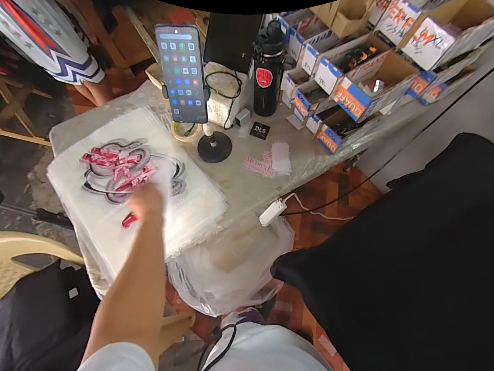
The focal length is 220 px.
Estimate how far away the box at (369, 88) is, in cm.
55.4
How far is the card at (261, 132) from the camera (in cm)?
75.1
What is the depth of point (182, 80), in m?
0.422
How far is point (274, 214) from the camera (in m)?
0.777
